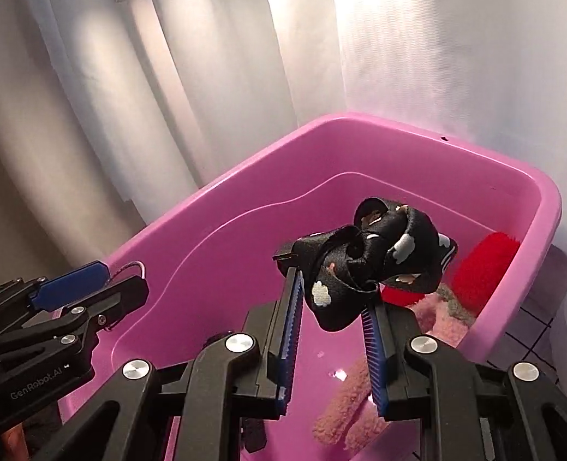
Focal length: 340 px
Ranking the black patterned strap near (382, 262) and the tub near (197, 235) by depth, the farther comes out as the tub.
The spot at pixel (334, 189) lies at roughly 370 millimetres from the camera.
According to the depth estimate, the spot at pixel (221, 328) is 356 millimetres from the camera.
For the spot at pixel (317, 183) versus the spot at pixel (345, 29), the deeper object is the spot at pixel (317, 183).
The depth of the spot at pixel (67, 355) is 104 millimetres.
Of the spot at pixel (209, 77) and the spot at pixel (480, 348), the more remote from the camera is the spot at pixel (209, 77).
